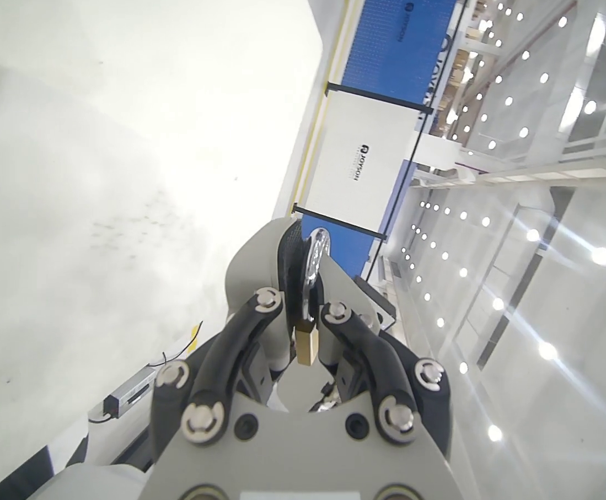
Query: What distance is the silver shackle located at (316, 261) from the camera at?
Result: About 0.4 feet.
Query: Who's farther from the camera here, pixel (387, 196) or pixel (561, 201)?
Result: Pixel (561, 201), I'd say.
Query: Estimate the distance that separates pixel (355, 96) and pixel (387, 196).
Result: It comes to 3.8 feet.
